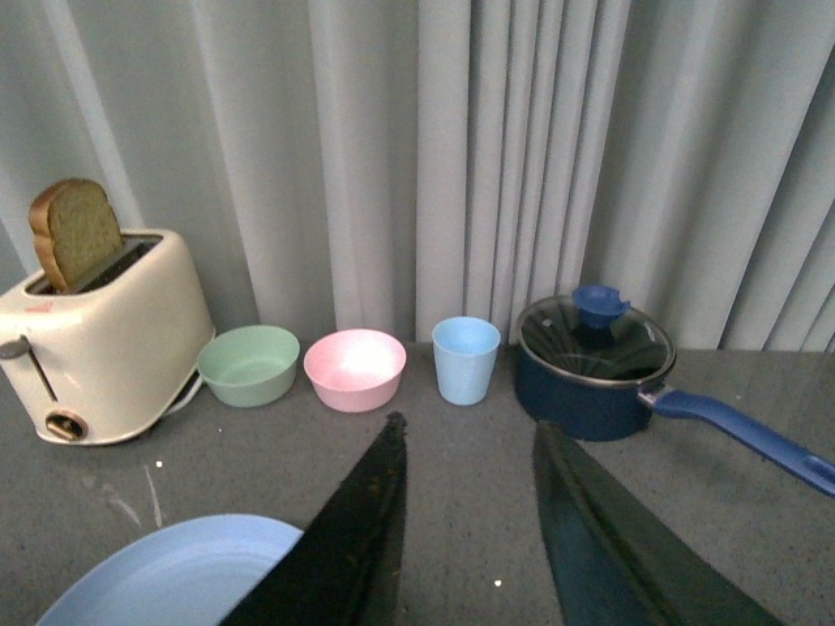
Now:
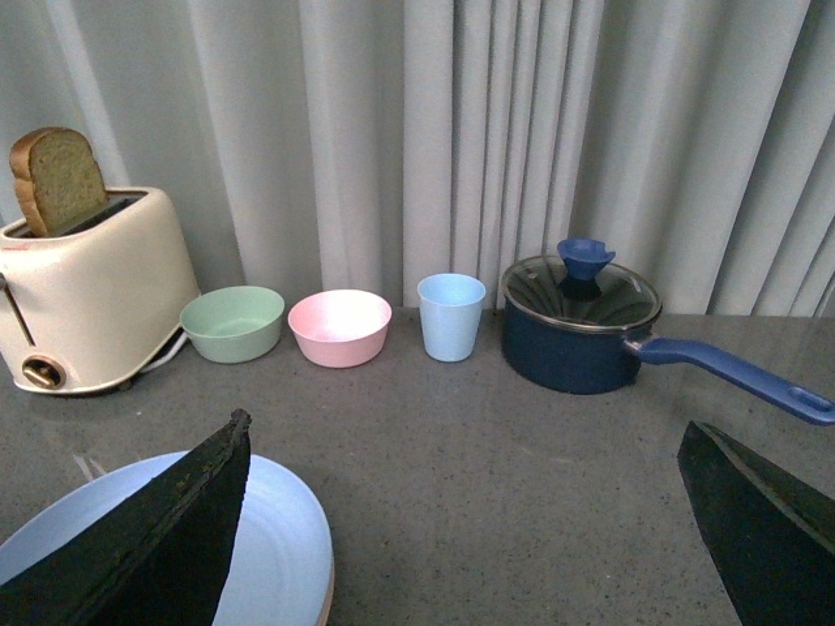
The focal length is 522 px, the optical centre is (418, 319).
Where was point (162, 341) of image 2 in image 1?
[179, 386]
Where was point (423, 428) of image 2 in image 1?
[439, 480]
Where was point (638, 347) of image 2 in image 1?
[652, 401]
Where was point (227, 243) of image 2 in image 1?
[240, 279]
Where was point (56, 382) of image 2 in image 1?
[78, 435]
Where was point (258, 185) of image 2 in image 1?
[272, 227]
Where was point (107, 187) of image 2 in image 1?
[122, 230]
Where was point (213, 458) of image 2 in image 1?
on the gripper
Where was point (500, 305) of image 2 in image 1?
[513, 341]
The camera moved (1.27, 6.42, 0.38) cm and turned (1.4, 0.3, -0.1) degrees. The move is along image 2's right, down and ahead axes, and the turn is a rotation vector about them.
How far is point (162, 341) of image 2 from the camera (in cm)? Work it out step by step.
Match in image 1: (179, 386)
Lens distortion: small
With the camera's turn undone = (179, 386) rotated by (-1.4, -0.3, 0.1) degrees = (175, 399)
Shift in y = 399 - 341 = 58 px
Pixels from centre = 399 - 319 = 80 px
Depth = (focal length · move down - pixels from centre · move ahead) / shift = (522 · 6.42 - 80 · 0.38) / 58 = (3351.24 - 30.4) / 58 = 3320.84 / 58 = 57.3 cm
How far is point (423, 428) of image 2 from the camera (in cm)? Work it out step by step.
Match in image 1: (439, 480)
Lens distortion: small
With the camera's turn undone = (439, 480) rotated by (-1.4, -0.3, 0.1) degrees = (436, 494)
Shift in y = 494 - 428 = 66 px
Pixels from centre = 494 - 319 = 175 px
Depth = (focal length · move down - pixels from centre · move ahead) / shift = (522 · 6.42 - 175 · 0.38) / 66 = (3351.24 - 66.5) / 66 = 3284.74 / 66 = 49.8 cm
